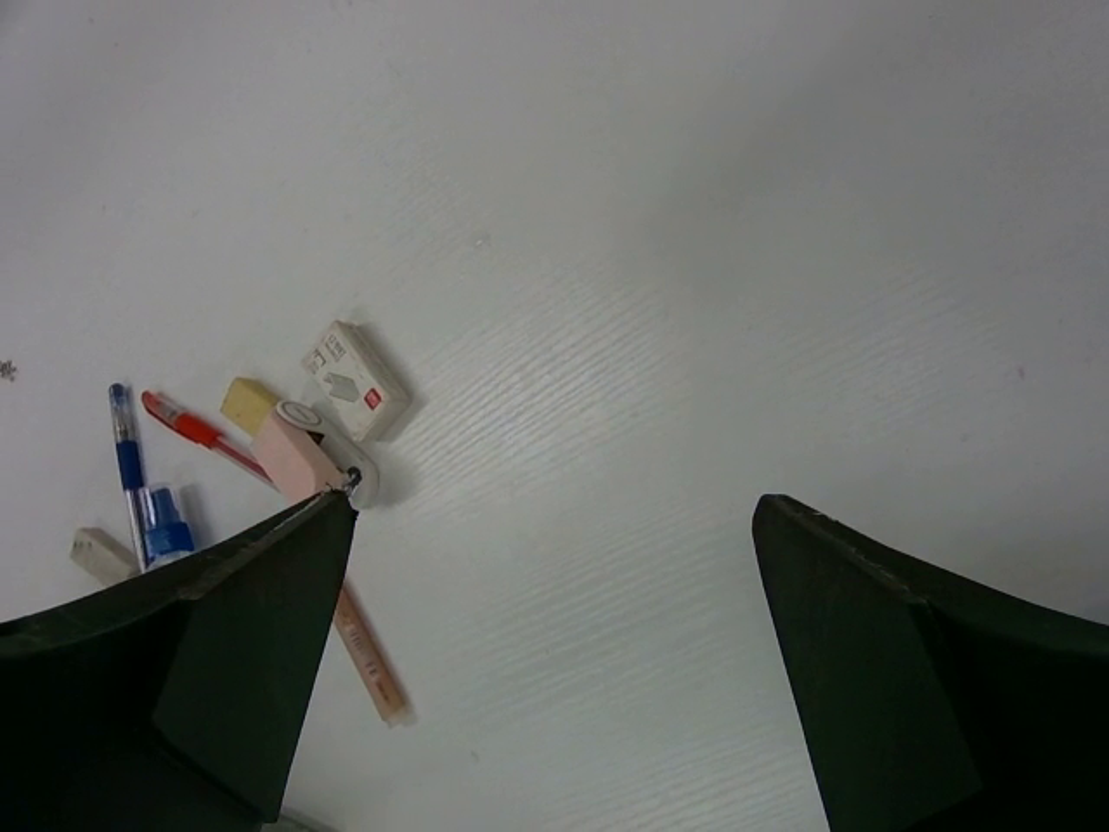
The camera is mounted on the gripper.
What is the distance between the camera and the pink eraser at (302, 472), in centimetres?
30.9
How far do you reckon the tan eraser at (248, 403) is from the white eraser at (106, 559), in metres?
0.147
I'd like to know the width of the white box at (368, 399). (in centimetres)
3.1
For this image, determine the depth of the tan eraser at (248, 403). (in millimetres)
358
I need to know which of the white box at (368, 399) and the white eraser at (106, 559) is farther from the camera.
white eraser
